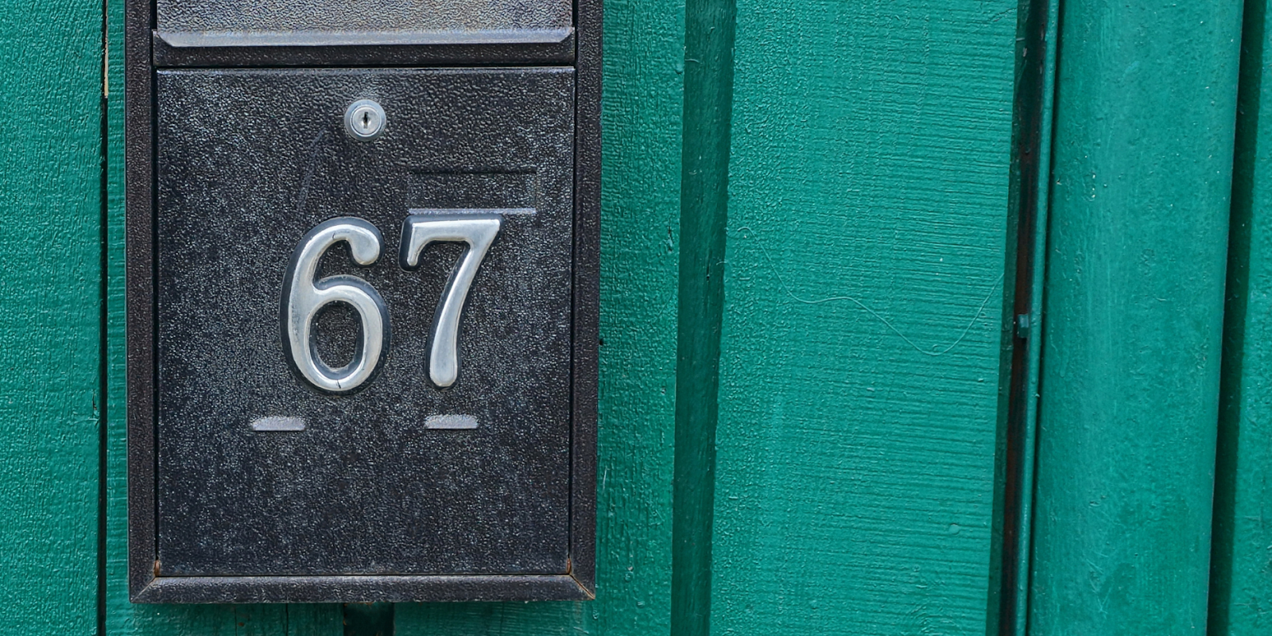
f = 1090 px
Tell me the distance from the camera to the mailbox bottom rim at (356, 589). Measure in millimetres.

490

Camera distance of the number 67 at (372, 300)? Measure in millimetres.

478

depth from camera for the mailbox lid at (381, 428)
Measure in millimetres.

487

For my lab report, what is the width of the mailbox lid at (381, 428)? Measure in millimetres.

180

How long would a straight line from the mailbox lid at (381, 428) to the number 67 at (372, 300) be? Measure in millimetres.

57

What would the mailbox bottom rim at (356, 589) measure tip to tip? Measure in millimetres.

206

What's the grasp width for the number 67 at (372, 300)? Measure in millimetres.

110

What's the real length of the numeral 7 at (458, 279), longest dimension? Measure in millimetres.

76

